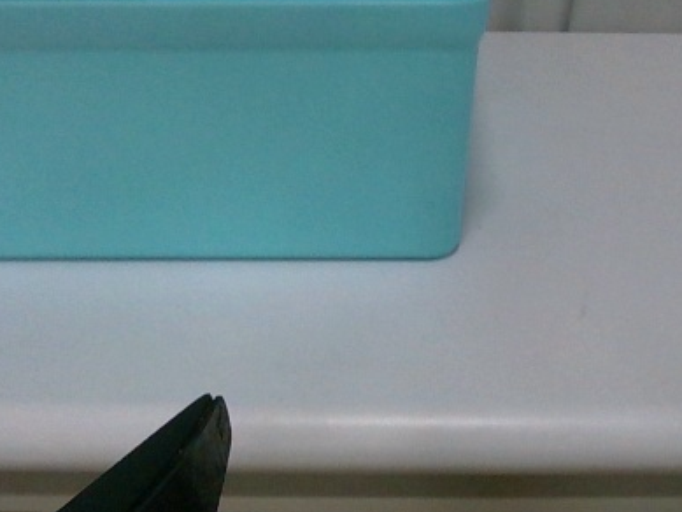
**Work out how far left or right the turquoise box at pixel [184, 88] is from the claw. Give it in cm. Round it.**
10 centimetres left or so.

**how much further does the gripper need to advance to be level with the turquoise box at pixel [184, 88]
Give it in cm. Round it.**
It's 19 centimetres.

